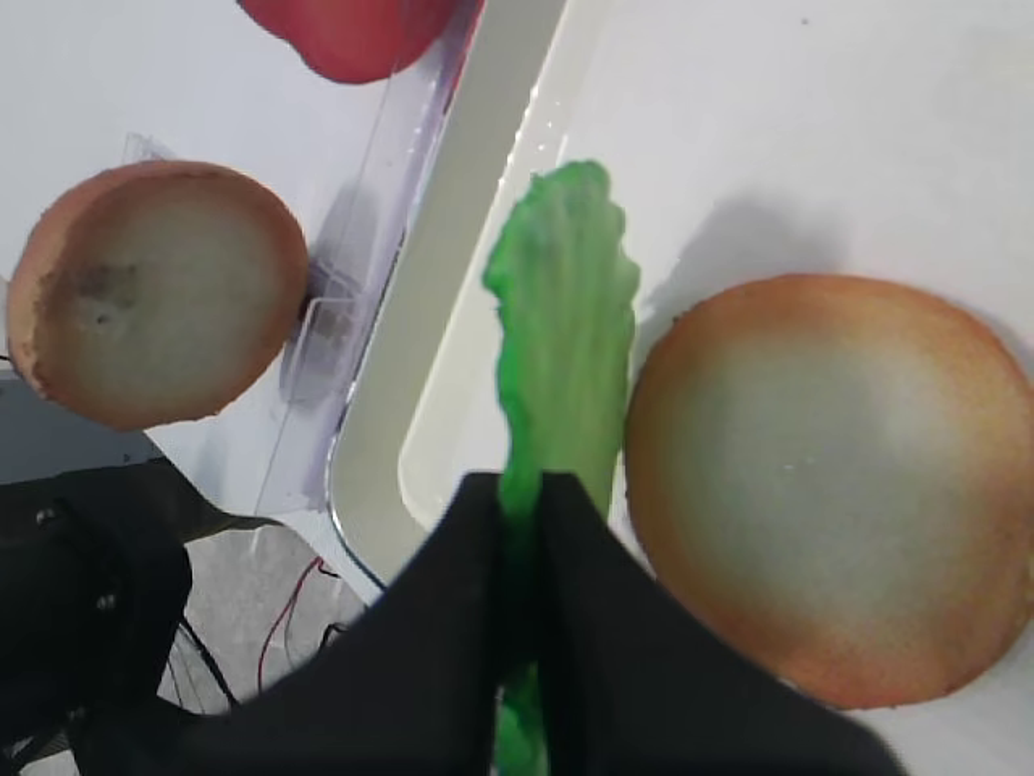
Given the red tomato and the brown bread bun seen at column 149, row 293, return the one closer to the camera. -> the red tomato
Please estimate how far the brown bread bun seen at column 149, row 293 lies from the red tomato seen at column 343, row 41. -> 4.0 inches
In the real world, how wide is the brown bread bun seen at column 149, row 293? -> 3.5 inches
